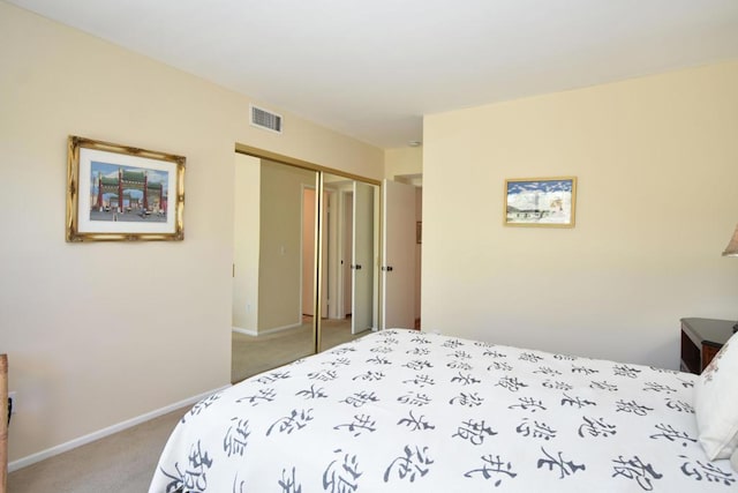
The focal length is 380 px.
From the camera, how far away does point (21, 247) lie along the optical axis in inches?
82.2

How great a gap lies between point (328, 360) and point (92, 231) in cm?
171

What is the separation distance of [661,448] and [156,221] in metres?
2.93

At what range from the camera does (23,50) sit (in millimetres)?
2070

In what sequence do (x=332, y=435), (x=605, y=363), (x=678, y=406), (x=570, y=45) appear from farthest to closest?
1. (x=570, y=45)
2. (x=605, y=363)
3. (x=678, y=406)
4. (x=332, y=435)

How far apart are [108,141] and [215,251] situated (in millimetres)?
1049

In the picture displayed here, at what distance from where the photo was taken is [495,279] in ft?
11.2

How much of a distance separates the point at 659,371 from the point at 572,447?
1.09m

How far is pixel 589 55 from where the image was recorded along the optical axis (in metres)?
2.51

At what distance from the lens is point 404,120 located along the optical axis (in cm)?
389

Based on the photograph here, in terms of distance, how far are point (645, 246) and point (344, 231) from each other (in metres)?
3.29

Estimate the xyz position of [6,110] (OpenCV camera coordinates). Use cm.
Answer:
(-194, -73, 202)

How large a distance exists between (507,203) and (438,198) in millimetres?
661

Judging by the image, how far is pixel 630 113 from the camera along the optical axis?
112 inches

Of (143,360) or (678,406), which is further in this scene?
(143,360)

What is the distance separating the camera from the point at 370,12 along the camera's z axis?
2.06 meters

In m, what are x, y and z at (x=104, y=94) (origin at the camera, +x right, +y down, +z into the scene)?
(-1.68, -0.96, 2.39)

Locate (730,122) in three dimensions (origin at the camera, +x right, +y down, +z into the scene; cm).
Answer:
(247, -84, 257)

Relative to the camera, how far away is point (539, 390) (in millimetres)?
1552

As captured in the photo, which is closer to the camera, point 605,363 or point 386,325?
point 605,363

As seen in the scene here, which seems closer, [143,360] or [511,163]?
[143,360]

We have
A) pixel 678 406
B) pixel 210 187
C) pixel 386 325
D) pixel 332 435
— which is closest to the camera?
pixel 332 435

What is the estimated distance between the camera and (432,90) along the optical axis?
3119mm
